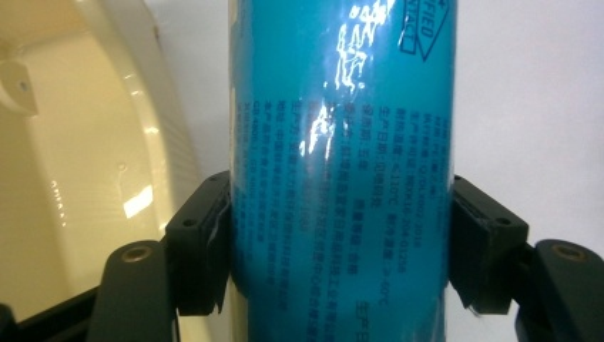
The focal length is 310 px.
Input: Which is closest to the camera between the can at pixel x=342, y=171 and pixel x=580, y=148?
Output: The can at pixel x=342, y=171.
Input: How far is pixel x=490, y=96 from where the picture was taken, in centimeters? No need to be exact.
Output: 35 cm.
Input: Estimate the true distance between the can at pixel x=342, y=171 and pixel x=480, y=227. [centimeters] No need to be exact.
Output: 4 cm.
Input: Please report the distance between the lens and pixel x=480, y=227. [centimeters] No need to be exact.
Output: 7 cm.
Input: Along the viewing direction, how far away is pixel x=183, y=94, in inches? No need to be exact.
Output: 12 in.
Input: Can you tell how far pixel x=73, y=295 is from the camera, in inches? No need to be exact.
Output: 11 in.
